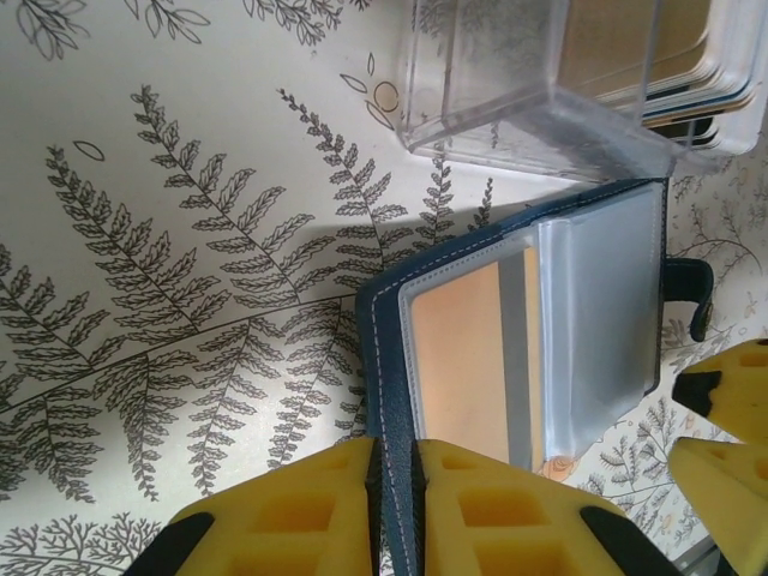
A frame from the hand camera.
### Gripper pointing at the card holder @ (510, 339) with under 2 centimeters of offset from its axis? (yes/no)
No

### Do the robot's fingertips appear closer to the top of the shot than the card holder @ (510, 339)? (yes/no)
No.

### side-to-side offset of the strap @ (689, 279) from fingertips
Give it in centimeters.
About 12.9 centimeters right, I think.

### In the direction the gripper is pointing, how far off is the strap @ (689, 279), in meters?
0.115 meters ahead.

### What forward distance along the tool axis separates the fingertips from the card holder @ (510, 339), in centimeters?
About 5.6 centimeters.

